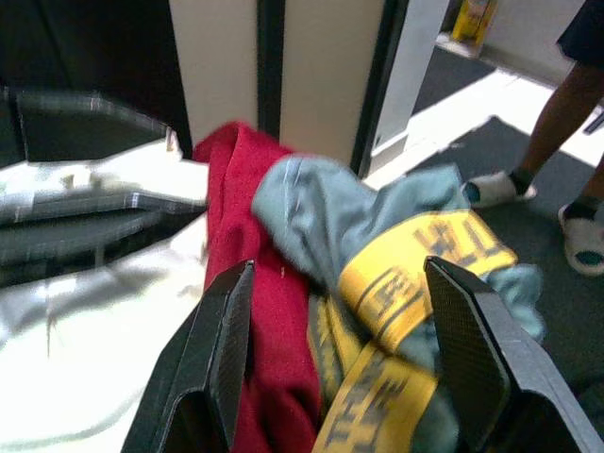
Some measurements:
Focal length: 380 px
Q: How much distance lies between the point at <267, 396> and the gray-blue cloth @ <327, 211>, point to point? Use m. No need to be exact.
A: approx 0.07 meters
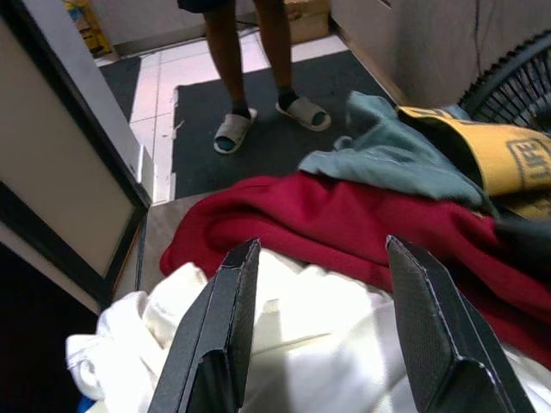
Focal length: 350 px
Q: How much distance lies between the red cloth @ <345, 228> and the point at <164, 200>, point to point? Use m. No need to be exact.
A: approx 1.07 meters
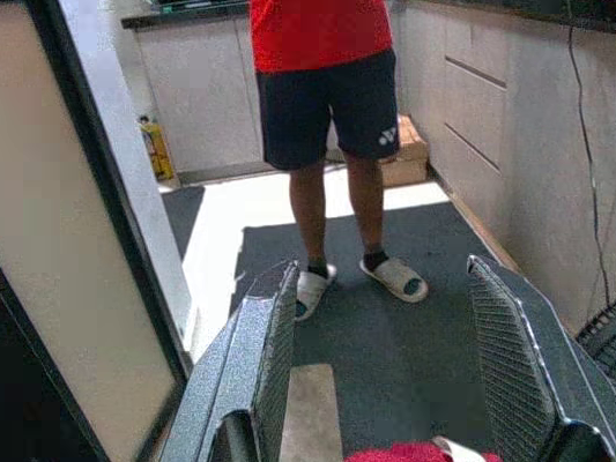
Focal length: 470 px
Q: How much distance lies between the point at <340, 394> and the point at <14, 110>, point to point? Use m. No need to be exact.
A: approx 0.88 meters
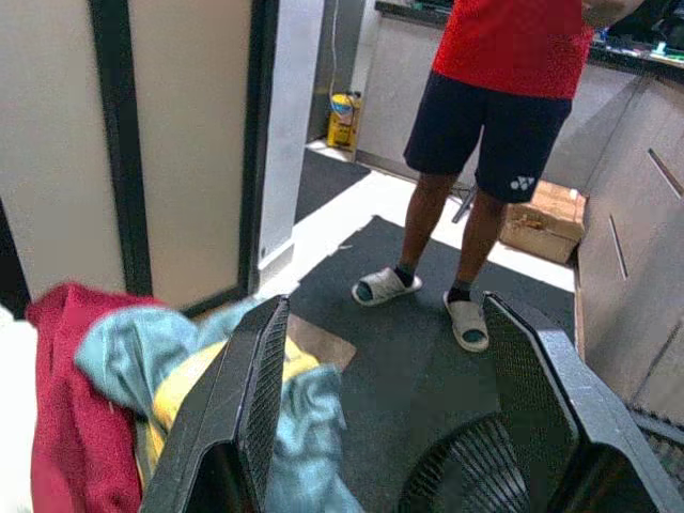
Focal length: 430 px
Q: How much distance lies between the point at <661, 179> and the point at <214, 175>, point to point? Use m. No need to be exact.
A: approx 1.18 meters
